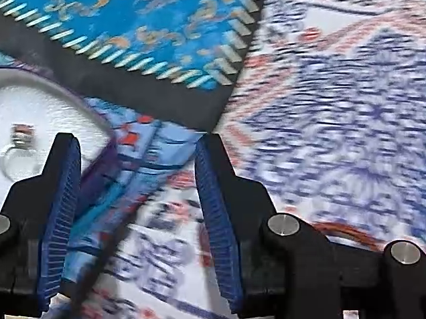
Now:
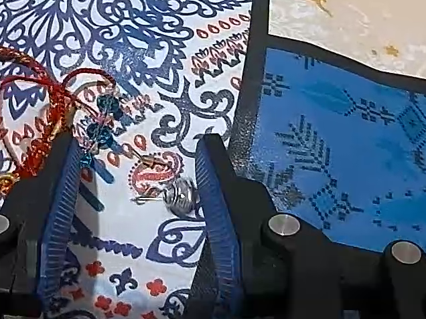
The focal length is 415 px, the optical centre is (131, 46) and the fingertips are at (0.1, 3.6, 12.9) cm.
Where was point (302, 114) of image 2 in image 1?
out of view
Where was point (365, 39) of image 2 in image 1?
out of view
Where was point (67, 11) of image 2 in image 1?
[375, 171]
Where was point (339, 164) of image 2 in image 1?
out of view
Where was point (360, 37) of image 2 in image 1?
out of view
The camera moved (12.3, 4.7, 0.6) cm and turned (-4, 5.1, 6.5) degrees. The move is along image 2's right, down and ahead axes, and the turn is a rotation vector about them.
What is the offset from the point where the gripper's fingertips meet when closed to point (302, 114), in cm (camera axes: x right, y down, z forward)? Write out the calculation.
In image 1: out of view, so can't triangulate
Depth ≈ 12.7 cm
Right of the camera ≈ 5.6 cm
Down from the camera ≈ 2.2 cm
From the fingertips = (right, down, depth) - fingertips = (5.6, 2.2, 12.7) - (0.1, 3.6, 12.9) = (5.5, -1.4, -0.2) cm
Between the fingers? no
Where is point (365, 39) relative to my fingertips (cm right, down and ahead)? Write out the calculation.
In image 1: out of view, so can't triangulate
Depth ≈ 15.3 cm
Right of the camera ≈ 9.7 cm
Down from the camera ≈ -0.3 cm
From the fingertips = (right, down, depth) - fingertips = (9.7, -0.3, 15.3) - (0.1, 3.6, 12.9) = (9.6, -3.9, 2.4) cm
Between the fingers? no
